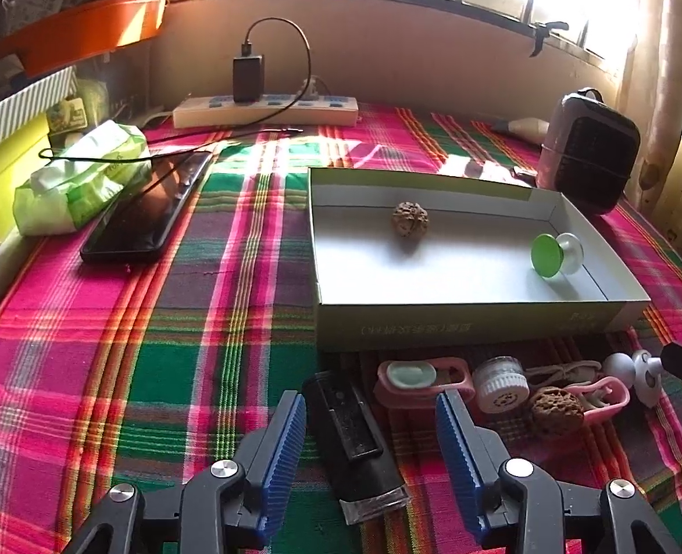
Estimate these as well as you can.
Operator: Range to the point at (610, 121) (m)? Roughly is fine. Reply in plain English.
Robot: The distance from the camera to the point at (610, 121) is 0.28 meters.
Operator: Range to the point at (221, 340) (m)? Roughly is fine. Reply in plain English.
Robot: The distance from the camera to the point at (221, 340) is 0.18 meters.
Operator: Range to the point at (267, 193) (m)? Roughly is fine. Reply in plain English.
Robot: The distance from the camera to the point at (267, 193) is 0.30 meters.
